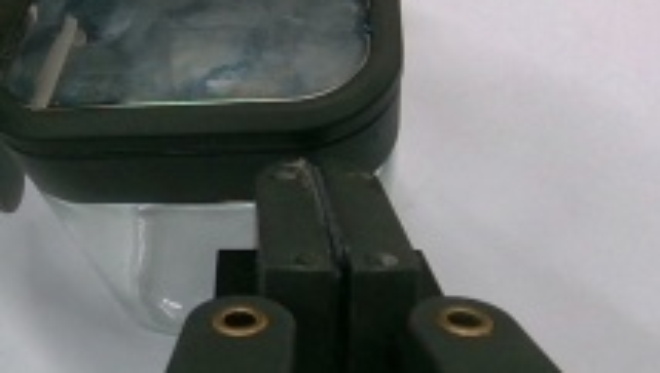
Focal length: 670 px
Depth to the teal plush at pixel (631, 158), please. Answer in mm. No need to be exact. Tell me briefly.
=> I don't see a teal plush.
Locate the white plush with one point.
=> I don't see the white plush anywhere in the frame.
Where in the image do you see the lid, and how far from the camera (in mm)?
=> (202, 20), 102 millimetres
